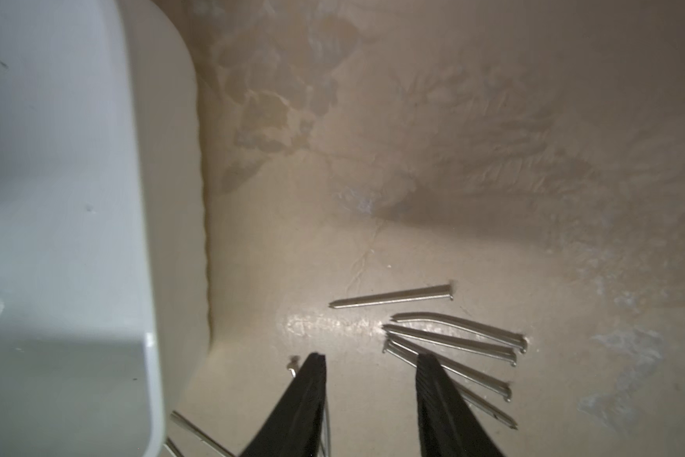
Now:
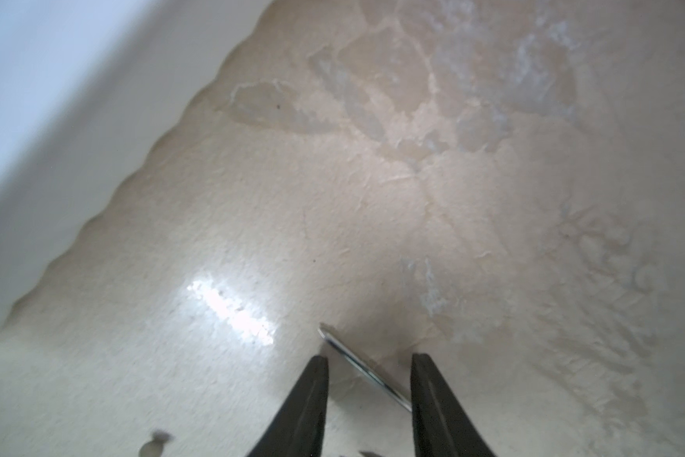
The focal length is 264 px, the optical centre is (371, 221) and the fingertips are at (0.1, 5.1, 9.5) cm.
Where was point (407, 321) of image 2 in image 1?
[362, 225]
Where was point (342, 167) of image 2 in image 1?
[276, 175]
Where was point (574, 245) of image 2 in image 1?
[425, 104]
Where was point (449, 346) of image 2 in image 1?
[395, 223]
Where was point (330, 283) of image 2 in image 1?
[311, 234]
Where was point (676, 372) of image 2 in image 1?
[588, 118]
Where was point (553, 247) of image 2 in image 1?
[412, 117]
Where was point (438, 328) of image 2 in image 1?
[380, 218]
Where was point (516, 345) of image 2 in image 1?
[436, 192]
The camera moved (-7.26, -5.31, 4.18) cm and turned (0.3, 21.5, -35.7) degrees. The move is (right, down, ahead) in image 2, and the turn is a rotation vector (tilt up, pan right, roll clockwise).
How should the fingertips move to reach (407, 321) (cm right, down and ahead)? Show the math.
Match in image 1: (362, 225)
Lens distortion: small
Without the rotation = (362, 225) rotated by (-0.3, -21.5, 35.7) degrees = (262, 188)
Shift in x = 262 − 407 = -145 px
Pixels from centre = 262 − 371 = -109 px
Depth = (focal length × move right − pixels from centre × move ahead) / shift = (264 × (-7.26) − (-109) × 4.18) / (-145) = (-1916.64 − (-455.62)) / (-145) = -1461.02 / (-145) = 10.1 cm
Right of the camera ≈ 1.4 cm
Down from the camera ≈ 3.6 cm
From the fingertips = (right, down, depth) − fingertips = (1.4, 3.6, 10.1) − (0.1, 5.1, 9.5) = (1.3, -1.5, 0.6) cm
Between the fingers? maybe
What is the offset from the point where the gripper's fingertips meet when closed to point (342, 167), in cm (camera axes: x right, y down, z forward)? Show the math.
Match in image 1: (276, 175)
Lens distortion: small
Without the rotation = (276, 175) rotated by (-0.3, -21.5, 35.7) degrees = (207, 77)
Shift in x = 207 − 342 = -135 px
Pixels from centre = 207 − 371 = -164 px
Depth = (focal length × move right − pixels from centre × move ahead) / shift = (264 × (-7.26) − (-164) × 4.18) / (-135) = (-1916.64 − (-685.52)) / (-135) = -1231.12 / (-135) = 9.1 cm
Right of the camera ≈ -1.0 cm
Down from the camera ≈ -1.7 cm
From the fingertips = (right, down, depth) − fingertips = (-1.0, -1.7, 9.1) − (0.1, 5.1, 9.5) = (-1.1, -6.8, -0.4) cm
Between the fingers? no
